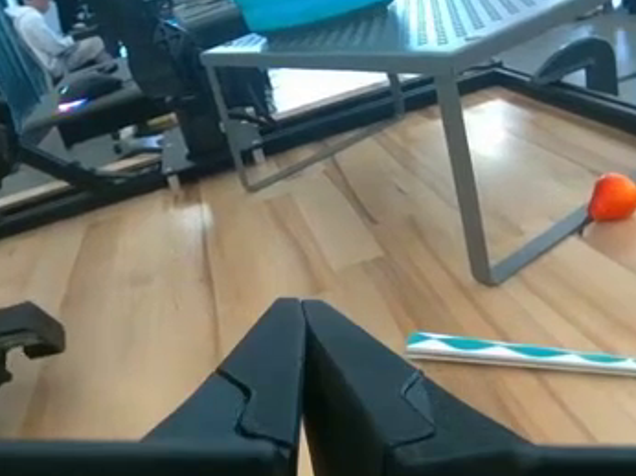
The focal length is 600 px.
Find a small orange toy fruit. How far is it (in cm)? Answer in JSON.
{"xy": [614, 203], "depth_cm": 40.2}
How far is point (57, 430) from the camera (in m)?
0.374
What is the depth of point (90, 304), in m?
0.516
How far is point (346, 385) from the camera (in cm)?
7.2
